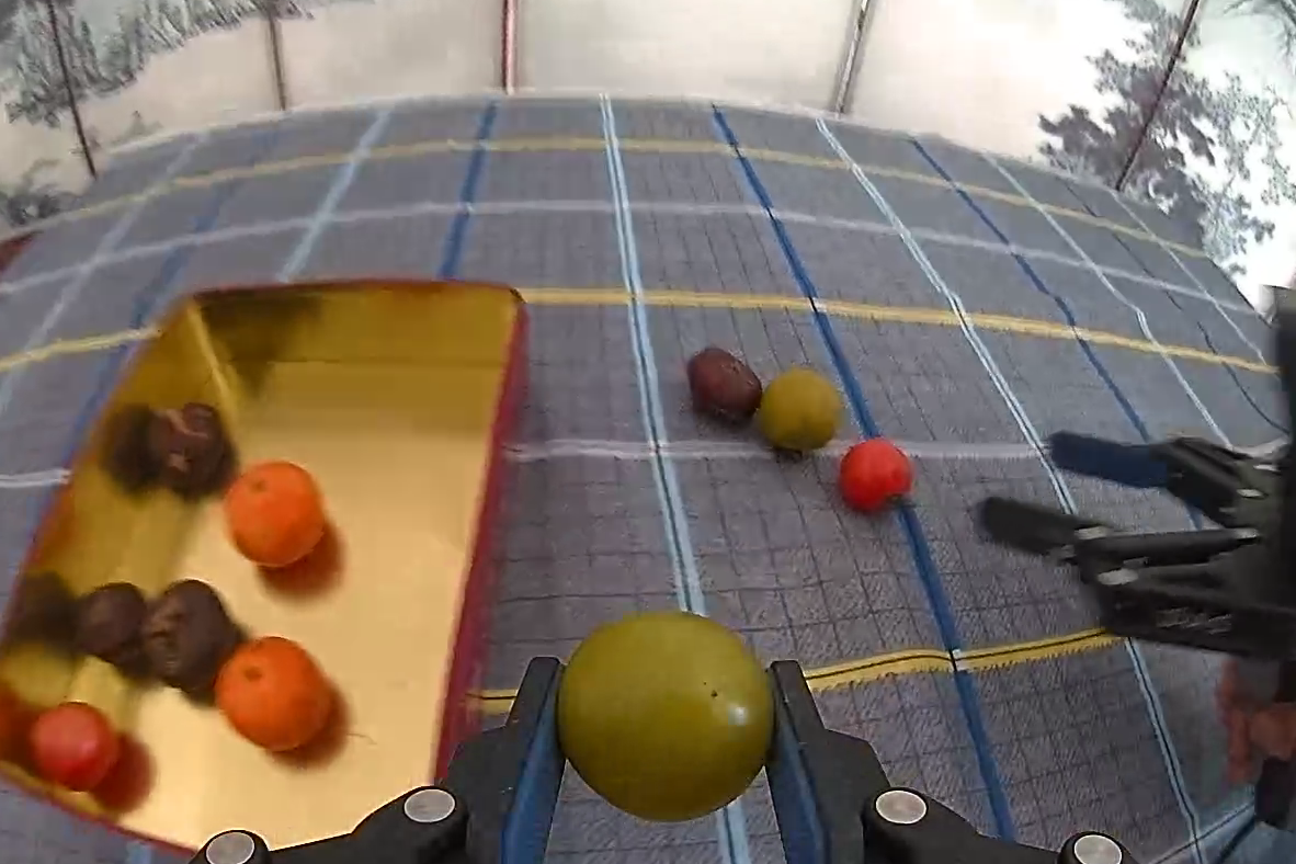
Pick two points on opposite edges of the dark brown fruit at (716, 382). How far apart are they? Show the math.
Real size: about 3.5 cm
Edge pixels: (687, 368), (759, 404)
Apparent size = sqrt((759 - 687)^2 + (404 - 368)^2) = 80 px
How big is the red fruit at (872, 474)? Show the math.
Real size: about 2.8 cm
Edge pixels: (854, 445), (890, 501)
Apparent size = sqrt((890 - 854)^2 + (501 - 445)^2) = 67 px
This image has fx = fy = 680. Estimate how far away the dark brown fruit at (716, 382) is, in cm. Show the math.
Depth = focal length * real size / apparent size = 680 * 3.5 / 80 = 29.8 cm
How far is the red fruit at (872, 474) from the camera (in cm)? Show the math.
Depth = focal length * real size / apparent size = 680 * 2.8 / 67 = 28.4 cm
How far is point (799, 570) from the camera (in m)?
0.261
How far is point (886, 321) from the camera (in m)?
0.373
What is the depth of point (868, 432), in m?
0.313
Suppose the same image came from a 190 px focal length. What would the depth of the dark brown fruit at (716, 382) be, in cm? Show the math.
Depth = focal length * real size / apparent size = 190 * 3.5 / 80 = 8.3 cm
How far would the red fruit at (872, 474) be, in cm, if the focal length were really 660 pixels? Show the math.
Depth = focal length * real size / apparent size = 660 * 2.8 / 67 = 27.6 cm
